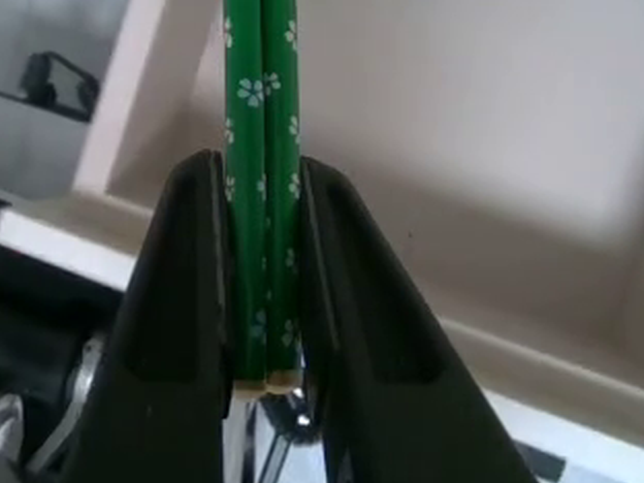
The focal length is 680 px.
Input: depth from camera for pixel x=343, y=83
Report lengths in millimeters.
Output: 475 mm.
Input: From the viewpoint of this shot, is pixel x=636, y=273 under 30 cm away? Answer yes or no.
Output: No.
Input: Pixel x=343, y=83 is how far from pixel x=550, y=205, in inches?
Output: 6.4 in.
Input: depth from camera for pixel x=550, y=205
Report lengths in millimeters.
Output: 488 mm.
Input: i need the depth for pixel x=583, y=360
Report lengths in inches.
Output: 17.1 in.
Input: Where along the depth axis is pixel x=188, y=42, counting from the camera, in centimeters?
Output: 41.2 cm.
